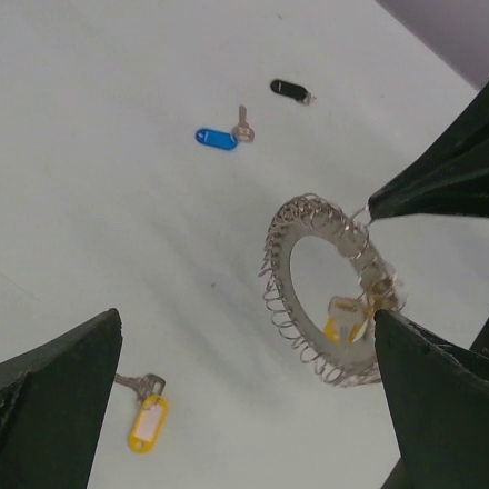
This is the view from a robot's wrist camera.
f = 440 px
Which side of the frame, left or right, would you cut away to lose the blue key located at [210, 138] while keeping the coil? left
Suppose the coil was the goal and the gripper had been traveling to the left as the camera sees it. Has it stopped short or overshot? overshot
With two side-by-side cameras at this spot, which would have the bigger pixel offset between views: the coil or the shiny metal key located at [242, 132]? the coil
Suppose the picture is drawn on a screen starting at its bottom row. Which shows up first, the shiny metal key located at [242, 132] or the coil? the coil
